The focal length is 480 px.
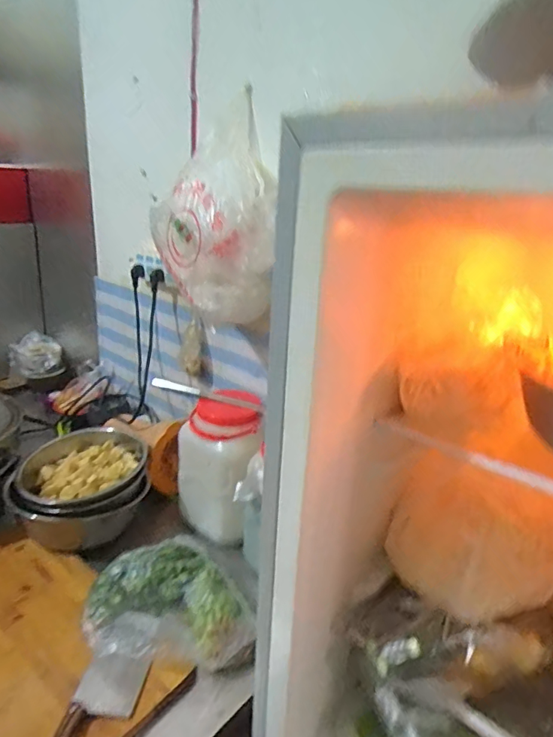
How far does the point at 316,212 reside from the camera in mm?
314

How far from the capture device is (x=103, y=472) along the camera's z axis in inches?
42.47

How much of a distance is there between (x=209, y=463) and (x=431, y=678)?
0.65m

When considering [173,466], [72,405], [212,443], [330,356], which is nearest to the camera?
[330,356]

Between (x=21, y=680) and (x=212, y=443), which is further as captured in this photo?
(x=212, y=443)

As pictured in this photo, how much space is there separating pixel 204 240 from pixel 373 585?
0.65 metres

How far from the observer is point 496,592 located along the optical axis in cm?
45.8

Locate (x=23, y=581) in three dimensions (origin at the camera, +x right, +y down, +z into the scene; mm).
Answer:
(-481, 405, 909)

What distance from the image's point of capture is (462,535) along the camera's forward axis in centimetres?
47.6

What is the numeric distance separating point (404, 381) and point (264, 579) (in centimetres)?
22.6

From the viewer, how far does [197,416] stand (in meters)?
1.05

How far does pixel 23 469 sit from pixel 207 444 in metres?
0.44

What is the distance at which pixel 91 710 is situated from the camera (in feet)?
2.21

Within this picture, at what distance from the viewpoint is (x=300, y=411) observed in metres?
0.37

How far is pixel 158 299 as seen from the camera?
4.324ft

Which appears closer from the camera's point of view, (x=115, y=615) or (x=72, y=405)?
(x=115, y=615)

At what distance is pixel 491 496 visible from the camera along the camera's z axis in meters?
0.48

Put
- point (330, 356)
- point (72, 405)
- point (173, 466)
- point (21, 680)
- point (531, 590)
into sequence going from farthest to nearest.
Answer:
point (72, 405)
point (173, 466)
point (21, 680)
point (531, 590)
point (330, 356)

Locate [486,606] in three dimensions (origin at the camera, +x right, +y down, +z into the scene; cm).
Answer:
(20.1, 22.8, 45.8)

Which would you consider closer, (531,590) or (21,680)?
(531,590)

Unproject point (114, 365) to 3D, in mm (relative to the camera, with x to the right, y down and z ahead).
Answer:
(-565, -9, 1662)

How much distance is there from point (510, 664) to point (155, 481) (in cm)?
92.6

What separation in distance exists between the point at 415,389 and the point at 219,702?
60.5cm
